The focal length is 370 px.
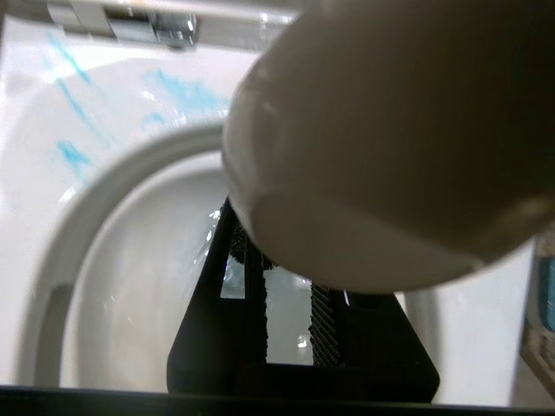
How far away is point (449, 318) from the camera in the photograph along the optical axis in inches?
10.28

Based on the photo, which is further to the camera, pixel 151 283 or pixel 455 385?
pixel 151 283

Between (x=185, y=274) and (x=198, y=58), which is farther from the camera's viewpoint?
(x=185, y=274)

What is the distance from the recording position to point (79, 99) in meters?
0.25

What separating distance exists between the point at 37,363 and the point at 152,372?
5.10 inches

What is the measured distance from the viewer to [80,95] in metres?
0.25

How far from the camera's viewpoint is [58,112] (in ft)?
0.82

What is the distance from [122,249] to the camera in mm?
337

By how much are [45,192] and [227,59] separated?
0.16m

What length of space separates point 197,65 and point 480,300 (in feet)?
0.84

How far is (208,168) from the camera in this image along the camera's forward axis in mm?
329

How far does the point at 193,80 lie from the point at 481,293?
0.25 m

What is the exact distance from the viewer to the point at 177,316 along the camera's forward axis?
15.17 inches

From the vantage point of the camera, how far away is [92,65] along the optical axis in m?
0.26

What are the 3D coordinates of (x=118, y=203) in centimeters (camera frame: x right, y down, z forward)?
(-13.5, -0.4, 30.2)

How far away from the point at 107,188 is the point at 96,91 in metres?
0.07

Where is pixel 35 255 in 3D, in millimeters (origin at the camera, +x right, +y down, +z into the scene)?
(-166, 32, 240)

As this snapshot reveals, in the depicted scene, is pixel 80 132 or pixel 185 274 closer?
pixel 80 132

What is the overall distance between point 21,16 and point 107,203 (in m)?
0.15

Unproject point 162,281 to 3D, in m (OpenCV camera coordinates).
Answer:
(-0.121, 0.076, 0.379)

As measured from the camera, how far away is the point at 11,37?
25.3 centimetres
